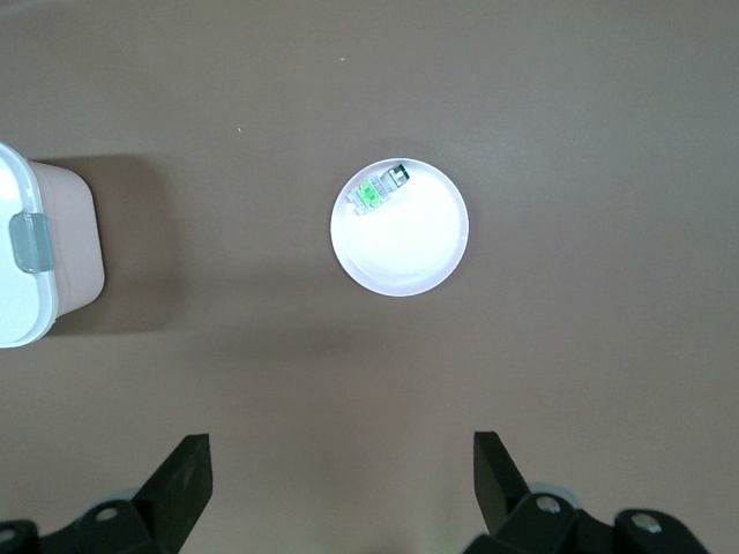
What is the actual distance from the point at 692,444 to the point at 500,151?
50.4 cm

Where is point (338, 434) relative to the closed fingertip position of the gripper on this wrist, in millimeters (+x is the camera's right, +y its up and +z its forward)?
(-39, -174, 507)

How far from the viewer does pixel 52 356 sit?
681 millimetres

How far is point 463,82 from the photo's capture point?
1.904 feet

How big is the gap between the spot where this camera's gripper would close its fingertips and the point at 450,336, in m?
0.488

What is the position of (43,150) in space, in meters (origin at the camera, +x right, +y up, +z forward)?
(-0.468, 0.183, 0.630)

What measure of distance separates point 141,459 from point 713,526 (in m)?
0.873

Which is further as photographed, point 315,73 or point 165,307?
point 165,307

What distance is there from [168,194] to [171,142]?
72 millimetres

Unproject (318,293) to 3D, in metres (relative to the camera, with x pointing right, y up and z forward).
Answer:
(-0.077, -0.021, 0.638)

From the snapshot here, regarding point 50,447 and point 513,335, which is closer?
point 513,335

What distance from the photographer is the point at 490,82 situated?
578mm

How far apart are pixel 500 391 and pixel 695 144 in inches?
16.41

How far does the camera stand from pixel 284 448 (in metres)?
0.680

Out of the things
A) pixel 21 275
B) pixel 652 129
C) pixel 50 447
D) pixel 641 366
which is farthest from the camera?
pixel 50 447

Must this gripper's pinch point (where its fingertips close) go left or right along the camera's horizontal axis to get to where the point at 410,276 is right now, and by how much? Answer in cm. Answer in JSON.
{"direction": "right", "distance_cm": 6.4}

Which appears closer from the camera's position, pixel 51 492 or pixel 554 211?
pixel 554 211

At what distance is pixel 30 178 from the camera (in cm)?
48.6

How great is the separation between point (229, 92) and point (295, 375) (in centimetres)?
40.7

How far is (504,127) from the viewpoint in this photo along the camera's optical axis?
23.08 inches

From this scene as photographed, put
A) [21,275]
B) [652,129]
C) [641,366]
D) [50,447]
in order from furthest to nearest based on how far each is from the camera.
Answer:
1. [50,447]
2. [641,366]
3. [652,129]
4. [21,275]

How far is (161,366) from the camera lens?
67.1 cm

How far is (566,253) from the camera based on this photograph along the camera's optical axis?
0.607 metres

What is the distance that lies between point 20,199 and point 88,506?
1.702 ft

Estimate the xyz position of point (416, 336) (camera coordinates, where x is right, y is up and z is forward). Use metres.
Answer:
(0.063, -0.082, 0.639)

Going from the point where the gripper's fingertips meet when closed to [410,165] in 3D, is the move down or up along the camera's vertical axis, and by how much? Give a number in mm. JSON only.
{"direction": "up", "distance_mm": 210}

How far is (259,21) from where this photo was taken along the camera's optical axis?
23.01 inches
